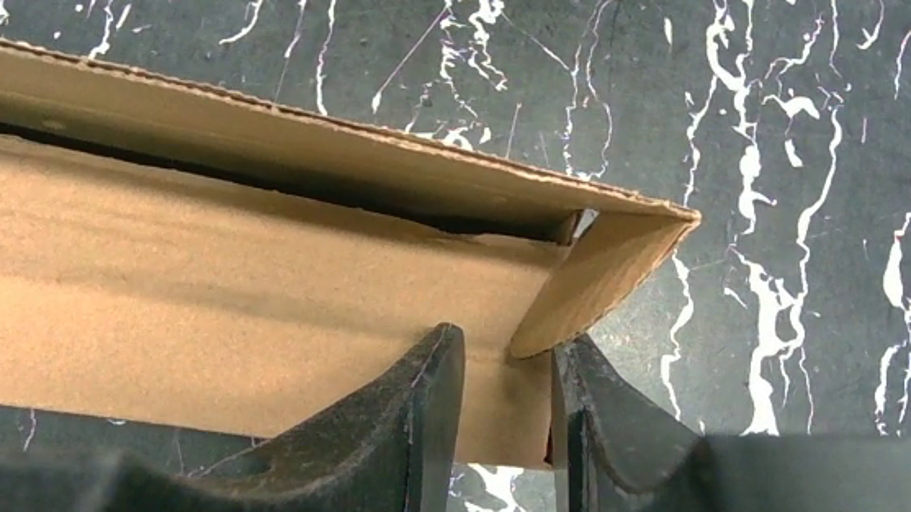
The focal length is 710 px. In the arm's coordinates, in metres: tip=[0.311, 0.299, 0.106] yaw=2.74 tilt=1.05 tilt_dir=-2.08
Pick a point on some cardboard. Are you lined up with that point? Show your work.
Cardboard: pixel (84, 280)
Going straight down, the gripper lands at: (498, 339)
Offset right in the picture ~ -0.078 m
Offset up in the picture ~ 0.010 m
Picture right, in the arm's axes = (cos(yaw), sin(yaw)) = (cos(2.74), sin(2.74)) = (-0.920, 0.391)
Picture up, in the arm's axes = (-sin(yaw), cos(yaw)) = (-0.391, -0.920)
Move = offset right * picture right + offset up * picture up = -0.078 * (-0.920, 0.391) + 0.010 * (-0.391, -0.920) = (0.068, -0.040) m
New position = tip + move = (0.311, 0.299) + (0.068, -0.040) = (0.379, 0.259) m
Distance to move = sqrt(0.068**2 + (-0.040)**2) = 0.079 m
Lined up (within 0.02 m)? 0.079 >= 0.02, so no
